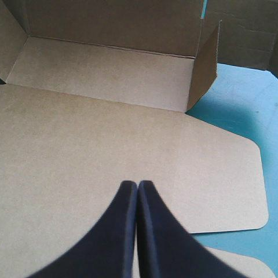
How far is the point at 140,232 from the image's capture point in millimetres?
98

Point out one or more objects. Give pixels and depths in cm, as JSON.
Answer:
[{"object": "lid", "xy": [94, 150], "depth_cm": 34.7}]

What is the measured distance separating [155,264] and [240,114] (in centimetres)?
37.9

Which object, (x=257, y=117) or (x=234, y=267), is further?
(x=257, y=117)

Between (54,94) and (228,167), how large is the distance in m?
0.260

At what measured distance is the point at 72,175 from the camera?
32.2 cm

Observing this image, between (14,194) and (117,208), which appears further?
(14,194)

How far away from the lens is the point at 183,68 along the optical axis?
427mm

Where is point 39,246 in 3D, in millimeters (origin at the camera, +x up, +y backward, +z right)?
(-98, -267, -91)

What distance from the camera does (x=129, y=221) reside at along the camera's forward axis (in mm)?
88

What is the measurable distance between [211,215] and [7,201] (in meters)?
0.210

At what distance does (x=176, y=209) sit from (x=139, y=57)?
24.2 centimetres

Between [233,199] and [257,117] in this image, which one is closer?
[233,199]

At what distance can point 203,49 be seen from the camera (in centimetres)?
41.0

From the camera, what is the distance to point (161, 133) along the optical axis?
1.227ft

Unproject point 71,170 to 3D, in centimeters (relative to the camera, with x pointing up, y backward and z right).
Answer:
(-3.6, -32.7, -7.8)

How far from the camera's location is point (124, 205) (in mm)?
96

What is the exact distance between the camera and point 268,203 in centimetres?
31.6
